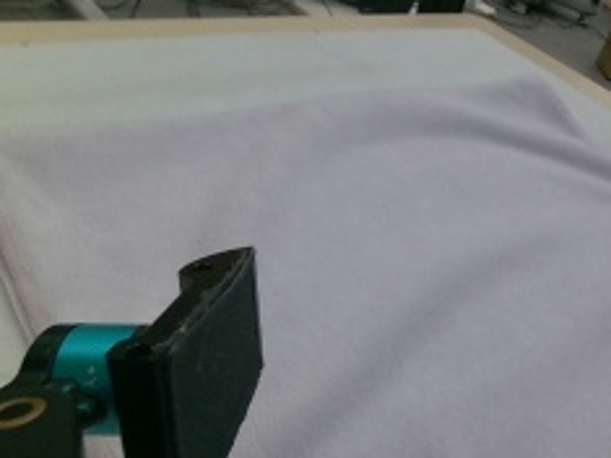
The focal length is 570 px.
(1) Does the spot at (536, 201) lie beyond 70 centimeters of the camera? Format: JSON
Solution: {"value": false}
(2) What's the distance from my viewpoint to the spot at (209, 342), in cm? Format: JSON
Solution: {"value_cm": 8.1}
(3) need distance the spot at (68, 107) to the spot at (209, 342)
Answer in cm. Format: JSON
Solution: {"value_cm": 25.9}
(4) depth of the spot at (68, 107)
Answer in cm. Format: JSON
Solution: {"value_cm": 30.6}
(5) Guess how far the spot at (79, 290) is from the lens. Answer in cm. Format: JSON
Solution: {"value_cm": 21.5}
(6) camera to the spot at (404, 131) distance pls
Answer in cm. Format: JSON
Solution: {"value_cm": 35.2}
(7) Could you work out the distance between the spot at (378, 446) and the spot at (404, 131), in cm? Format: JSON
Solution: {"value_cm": 21.9}
